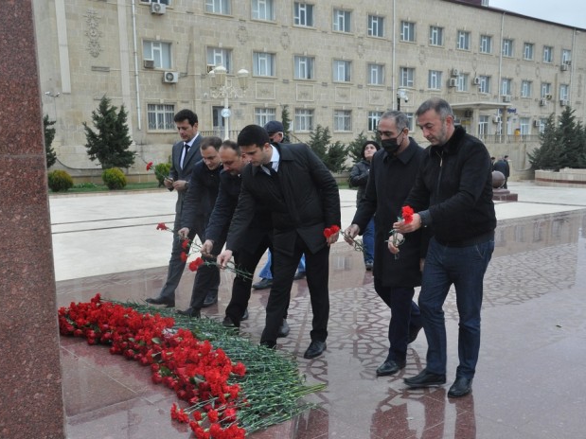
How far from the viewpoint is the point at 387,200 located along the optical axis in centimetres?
418

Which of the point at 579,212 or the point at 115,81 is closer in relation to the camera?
the point at 579,212

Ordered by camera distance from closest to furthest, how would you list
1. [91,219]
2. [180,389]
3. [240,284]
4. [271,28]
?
[180,389]
[240,284]
[91,219]
[271,28]

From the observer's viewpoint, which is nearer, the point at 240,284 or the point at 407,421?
the point at 407,421

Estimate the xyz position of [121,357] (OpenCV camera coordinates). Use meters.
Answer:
(-1.21, 0.97, 4.03)

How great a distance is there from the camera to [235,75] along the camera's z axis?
28.8m

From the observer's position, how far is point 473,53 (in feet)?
128

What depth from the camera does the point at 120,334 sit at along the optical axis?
4164 millimetres

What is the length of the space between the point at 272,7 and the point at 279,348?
93.6ft

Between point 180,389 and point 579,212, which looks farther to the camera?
point 579,212

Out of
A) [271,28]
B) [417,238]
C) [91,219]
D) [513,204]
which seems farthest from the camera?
[271,28]

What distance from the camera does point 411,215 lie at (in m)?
3.36

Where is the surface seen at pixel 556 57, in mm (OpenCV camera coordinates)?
(20610, -12714, 44475)

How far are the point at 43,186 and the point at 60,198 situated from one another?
18.2 meters

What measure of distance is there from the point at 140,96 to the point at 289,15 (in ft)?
31.4

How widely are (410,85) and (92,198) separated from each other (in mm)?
23200

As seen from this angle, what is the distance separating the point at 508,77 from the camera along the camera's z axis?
41721 mm

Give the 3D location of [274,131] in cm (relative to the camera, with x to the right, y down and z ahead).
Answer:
(-20, -94, 612)

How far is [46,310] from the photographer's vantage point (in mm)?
2624

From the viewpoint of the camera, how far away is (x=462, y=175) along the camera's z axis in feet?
11.3

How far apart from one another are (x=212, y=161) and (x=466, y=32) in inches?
1482

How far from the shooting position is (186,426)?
298cm

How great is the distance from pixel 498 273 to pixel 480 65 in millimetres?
35754
